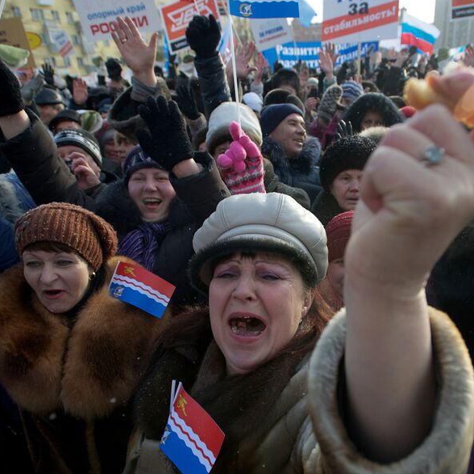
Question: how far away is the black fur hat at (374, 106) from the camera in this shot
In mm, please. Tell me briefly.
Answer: I'd estimate 2194 mm.

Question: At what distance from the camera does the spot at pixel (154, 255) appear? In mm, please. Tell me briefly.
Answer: Roughly 1383 mm from the viewpoint.

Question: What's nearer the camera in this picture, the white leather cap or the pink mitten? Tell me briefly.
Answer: It's the white leather cap.

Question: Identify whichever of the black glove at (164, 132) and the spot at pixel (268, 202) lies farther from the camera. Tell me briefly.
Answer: It would be the black glove at (164, 132).

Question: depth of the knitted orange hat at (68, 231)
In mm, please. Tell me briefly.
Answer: I'd say 1128 mm.

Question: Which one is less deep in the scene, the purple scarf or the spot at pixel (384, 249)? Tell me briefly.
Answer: The spot at pixel (384, 249) is closer to the camera.

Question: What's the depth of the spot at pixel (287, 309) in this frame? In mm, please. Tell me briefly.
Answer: Its depth is about 883 mm.

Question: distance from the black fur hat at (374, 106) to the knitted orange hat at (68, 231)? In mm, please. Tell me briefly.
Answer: Roughly 1503 mm in a straight line.

